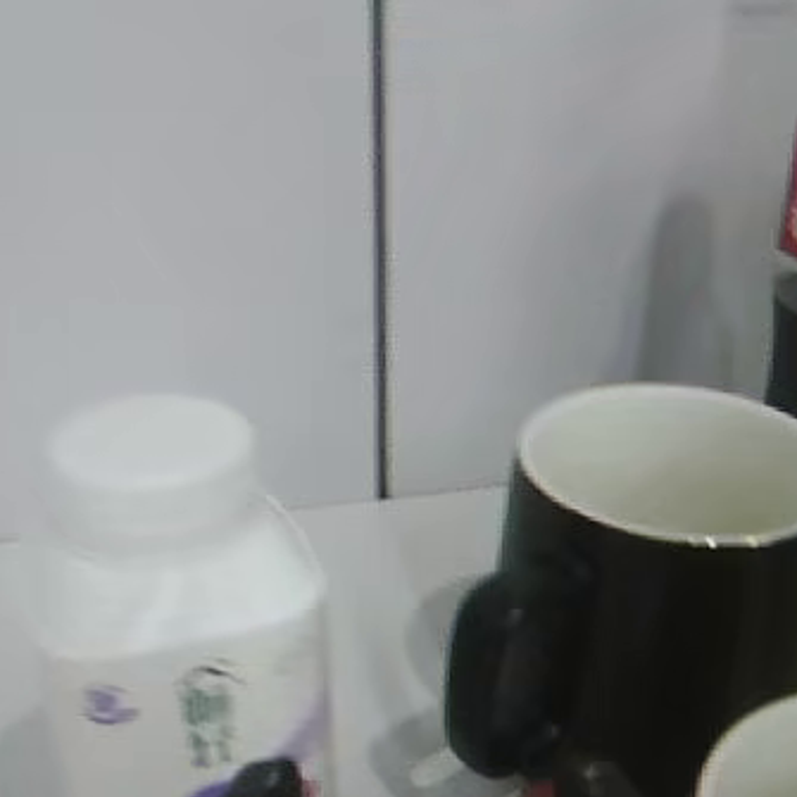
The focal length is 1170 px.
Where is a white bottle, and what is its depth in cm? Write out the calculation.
Location: (179, 607)
Edges: (46, 674), (324, 663)
Size in the image = √((324 − 46)² + (674 − 663)²) = 278 px
True size ≈ 5.3 cm
Depth = focal length × true size ÷ size in the image = 1170 × 5.3 ÷ 278 = 22.3 cm
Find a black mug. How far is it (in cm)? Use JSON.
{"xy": [662, 595], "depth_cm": 26.8}
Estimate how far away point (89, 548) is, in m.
0.217
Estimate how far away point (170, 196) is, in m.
0.372
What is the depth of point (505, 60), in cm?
37.6
